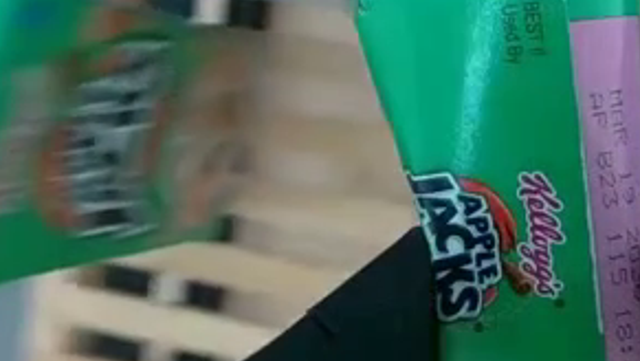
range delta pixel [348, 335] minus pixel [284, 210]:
-19.8 centimeters
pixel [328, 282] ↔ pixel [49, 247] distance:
10.0 centimeters
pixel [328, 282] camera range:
26.6 centimeters
